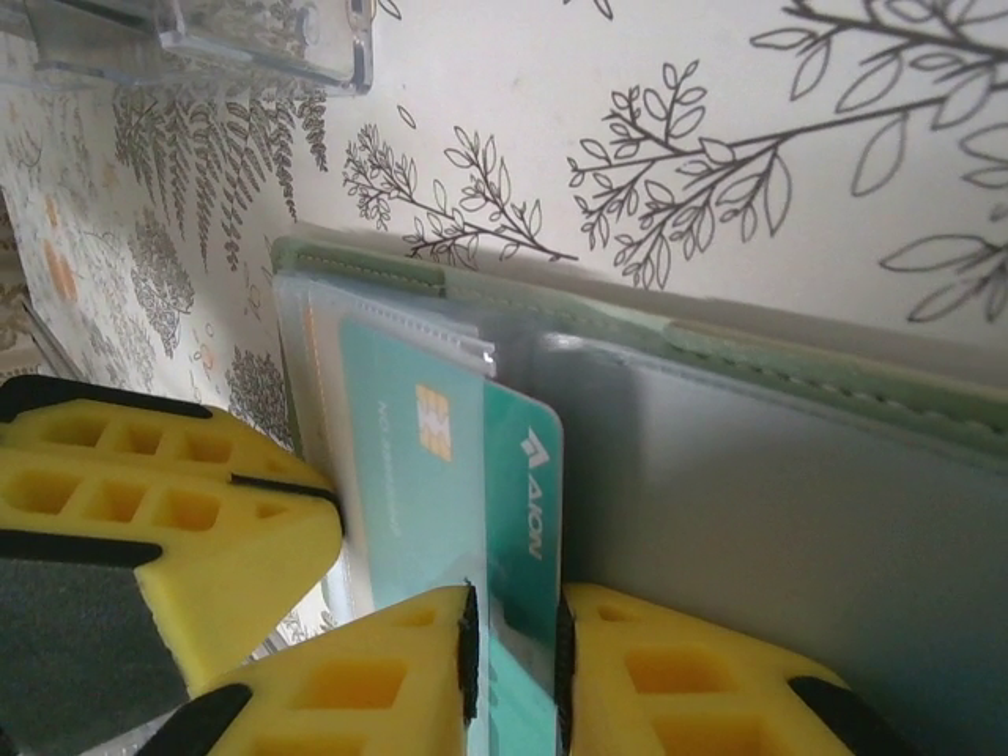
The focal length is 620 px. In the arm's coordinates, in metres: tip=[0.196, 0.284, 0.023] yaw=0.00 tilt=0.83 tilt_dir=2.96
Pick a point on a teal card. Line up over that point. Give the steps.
Teal card: pixel (392, 473)
Spot straight below the gripper: (516, 611)
Gap right in the image ~ -0.030 m
Gap up in the image ~ 0.014 m
Image right, in the arm's axes = (cos(yaw), sin(yaw)) = (cos(0.00), sin(0.00)) = (1.000, 0.000)
Image up, in the arm's axes = (-sin(yaw), cos(yaw)) = (0.000, 1.000)
Move = gap right * image right + gap up * image up = -0.030 * (1.000, 0.000) + 0.014 * (0.000, 1.000) = (-0.030, 0.014) m
Goal = tip + move = (0.196, 0.284) + (-0.030, 0.014) = (0.166, 0.298) m
Distance to move = sqrt((-0.030)**2 + 0.014**2) = 0.033 m
Lined up before the move (within 0.02 m)? 0.033 >= 0.02, so no
